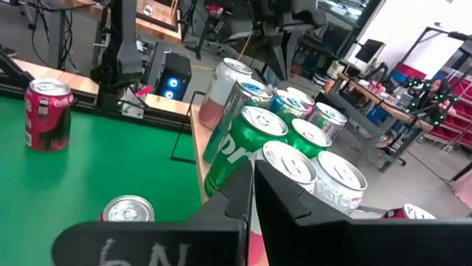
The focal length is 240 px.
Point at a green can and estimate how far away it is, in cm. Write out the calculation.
Pixel: (307, 137)
Edges: (290, 126), (324, 150)
Size in pixels = √((324 - 290)² + (150 - 126)²) = 42 px
True size ≈ 4.7 cm
Depth = focal length · true size / size in pixels = 240 · 4.7 / 42 = 26.9 cm
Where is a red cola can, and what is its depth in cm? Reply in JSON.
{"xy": [48, 95], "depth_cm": 37.8}
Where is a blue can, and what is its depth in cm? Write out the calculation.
Pixel: (287, 106)
Edges: (274, 96), (302, 118)
Size in pixels = √((302 - 274)² + (118 - 96)²) = 36 px
True size ≈ 4.7 cm
Depth = focal length · true size / size in pixels = 240 · 4.7 / 36 = 31.3 cm
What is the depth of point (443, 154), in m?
5.034
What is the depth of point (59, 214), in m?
0.356
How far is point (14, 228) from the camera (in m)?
0.319
